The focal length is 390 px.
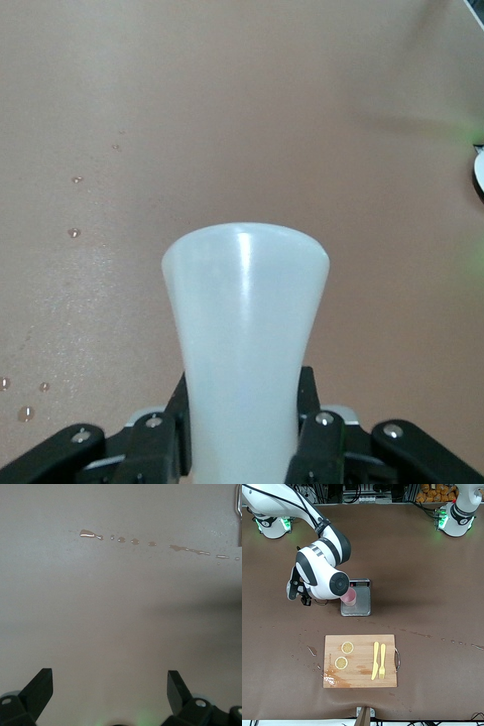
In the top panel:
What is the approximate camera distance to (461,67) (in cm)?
70.9

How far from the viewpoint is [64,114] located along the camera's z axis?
46.8 cm

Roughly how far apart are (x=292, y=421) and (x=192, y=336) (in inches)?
1.69

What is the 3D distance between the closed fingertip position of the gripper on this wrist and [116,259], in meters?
0.263

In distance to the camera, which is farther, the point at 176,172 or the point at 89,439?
the point at 176,172

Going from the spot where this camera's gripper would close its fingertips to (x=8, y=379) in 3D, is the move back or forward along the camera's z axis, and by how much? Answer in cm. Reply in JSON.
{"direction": "forward", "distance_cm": 16.0}

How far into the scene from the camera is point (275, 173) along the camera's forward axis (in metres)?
0.484

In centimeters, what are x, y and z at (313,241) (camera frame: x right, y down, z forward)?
(2.7, 0.0, 14.9)

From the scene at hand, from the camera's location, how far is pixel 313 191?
1.581 ft

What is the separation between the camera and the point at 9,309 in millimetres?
351

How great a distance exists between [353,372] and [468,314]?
17.2 cm

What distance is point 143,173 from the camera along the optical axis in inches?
17.63

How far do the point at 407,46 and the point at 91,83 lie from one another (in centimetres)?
56.2

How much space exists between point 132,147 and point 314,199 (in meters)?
0.224

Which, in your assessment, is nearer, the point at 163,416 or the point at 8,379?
the point at 163,416

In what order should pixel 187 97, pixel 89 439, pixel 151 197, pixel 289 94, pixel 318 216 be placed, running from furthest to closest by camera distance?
1. pixel 289 94
2. pixel 187 97
3. pixel 318 216
4. pixel 151 197
5. pixel 89 439

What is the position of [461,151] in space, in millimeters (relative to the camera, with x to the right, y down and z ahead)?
(342, -141, 581)

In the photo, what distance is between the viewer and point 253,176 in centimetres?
47.6

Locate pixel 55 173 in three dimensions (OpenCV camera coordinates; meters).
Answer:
(-0.195, -0.073, 0.426)

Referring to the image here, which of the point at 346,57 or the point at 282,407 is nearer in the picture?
the point at 282,407

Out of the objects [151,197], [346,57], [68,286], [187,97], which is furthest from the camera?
[346,57]

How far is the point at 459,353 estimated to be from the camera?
1.336 feet

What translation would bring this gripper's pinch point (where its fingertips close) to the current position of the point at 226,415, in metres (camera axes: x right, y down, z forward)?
(-0.008, -0.006, -0.042)

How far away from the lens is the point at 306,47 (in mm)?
633

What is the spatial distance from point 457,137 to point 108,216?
0.535 m

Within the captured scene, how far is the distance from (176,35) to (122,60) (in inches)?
3.95

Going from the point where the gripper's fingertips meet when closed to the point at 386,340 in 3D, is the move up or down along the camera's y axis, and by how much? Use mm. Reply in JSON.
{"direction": "down", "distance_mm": 44}
